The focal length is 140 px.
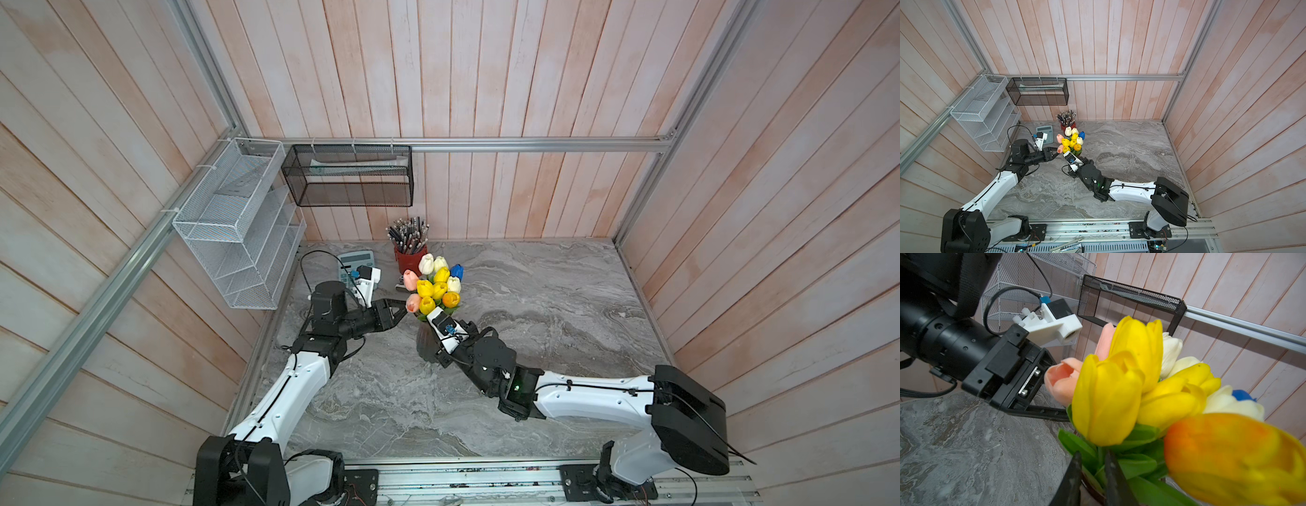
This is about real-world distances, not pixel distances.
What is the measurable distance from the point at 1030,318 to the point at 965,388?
0.105 metres

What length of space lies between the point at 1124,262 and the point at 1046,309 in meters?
0.523

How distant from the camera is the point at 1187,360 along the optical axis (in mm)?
139

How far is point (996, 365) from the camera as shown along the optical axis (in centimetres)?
11.4

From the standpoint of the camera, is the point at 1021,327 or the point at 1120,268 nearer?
the point at 1021,327

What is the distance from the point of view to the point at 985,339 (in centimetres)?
13.7

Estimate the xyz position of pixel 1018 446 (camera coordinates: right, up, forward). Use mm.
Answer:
(-185, -156, 343)

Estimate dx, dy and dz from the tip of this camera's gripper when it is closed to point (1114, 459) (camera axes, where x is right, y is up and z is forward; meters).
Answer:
(0.010, 0.009, -0.018)

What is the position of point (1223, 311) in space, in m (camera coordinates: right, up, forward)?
(0.376, 0.182, 0.413)

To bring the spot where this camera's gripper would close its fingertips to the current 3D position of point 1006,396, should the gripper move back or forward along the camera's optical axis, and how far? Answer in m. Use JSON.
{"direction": "forward", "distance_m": 0.026}

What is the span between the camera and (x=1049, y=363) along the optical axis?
0.503 feet

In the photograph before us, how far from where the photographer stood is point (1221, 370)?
446mm

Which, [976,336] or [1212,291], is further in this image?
[1212,291]

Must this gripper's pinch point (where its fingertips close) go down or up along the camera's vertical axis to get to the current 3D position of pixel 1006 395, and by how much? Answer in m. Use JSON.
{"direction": "up", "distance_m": 0.036}

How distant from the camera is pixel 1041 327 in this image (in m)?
0.165

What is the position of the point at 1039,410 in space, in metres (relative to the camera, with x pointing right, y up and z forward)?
(-0.054, -0.030, 0.139)

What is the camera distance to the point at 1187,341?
1.577 feet

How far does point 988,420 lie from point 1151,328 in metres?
0.457

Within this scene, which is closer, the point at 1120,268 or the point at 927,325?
the point at 927,325

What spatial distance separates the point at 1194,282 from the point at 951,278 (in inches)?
22.36

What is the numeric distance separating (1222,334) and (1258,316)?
77mm

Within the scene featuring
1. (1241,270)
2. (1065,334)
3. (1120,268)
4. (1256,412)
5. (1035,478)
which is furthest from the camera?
(1120,268)

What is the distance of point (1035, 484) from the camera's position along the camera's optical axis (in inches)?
11.41

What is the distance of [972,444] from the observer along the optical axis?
32.2 cm

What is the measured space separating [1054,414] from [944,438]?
1.158ft

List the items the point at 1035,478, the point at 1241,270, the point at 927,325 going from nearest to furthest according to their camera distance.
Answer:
the point at 927,325 < the point at 1035,478 < the point at 1241,270

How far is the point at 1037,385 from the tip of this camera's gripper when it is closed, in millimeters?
82
